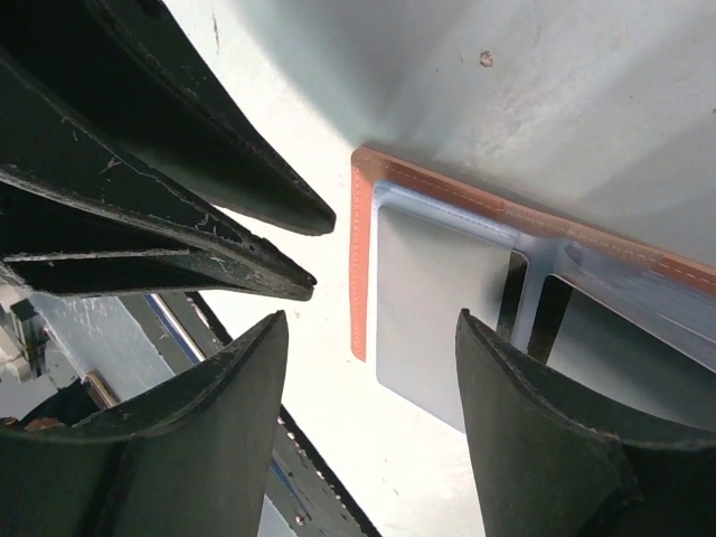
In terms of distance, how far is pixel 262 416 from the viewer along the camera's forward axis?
115 millimetres

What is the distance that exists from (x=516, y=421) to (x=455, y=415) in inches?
4.85

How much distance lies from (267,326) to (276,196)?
4.1 cm

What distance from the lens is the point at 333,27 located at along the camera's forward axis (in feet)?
0.504

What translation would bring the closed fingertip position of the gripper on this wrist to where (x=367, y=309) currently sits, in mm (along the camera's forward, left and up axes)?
(57, 0, 0)

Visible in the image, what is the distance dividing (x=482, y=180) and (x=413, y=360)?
88 mm

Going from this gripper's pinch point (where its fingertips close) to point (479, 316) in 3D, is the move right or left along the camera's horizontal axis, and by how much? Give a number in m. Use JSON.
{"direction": "right", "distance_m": 0.037}

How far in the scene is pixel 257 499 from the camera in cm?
11.3

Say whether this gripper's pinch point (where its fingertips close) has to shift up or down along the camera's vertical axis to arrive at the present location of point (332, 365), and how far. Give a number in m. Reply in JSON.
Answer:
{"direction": "down", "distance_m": 0.033}

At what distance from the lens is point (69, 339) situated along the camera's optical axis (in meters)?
0.665

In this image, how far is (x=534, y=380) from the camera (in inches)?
3.56

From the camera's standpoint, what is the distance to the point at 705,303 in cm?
11.4

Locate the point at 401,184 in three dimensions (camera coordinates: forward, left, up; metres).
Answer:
(0.163, -0.015, 0.029)

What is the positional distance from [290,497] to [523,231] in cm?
32.5

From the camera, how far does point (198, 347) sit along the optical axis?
364mm

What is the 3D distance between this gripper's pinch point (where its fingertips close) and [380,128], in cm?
6.4

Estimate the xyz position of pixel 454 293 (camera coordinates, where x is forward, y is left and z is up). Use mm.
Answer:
(166, -33, -9)

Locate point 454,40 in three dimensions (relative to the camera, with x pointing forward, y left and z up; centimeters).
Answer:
(13.0, -2.6, 6.2)

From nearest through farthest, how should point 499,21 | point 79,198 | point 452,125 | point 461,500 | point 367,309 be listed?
point 79,198 < point 499,21 < point 452,125 < point 367,309 < point 461,500

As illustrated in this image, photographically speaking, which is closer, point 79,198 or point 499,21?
point 79,198

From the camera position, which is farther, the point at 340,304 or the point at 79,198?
the point at 340,304

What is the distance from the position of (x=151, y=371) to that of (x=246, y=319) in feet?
0.765

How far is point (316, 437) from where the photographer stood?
1.016 feet

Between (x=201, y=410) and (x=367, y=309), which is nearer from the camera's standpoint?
(x=201, y=410)

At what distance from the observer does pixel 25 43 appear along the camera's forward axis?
0.112m

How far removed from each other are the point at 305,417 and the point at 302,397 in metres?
0.019

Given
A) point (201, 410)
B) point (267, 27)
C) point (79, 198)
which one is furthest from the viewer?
point (267, 27)
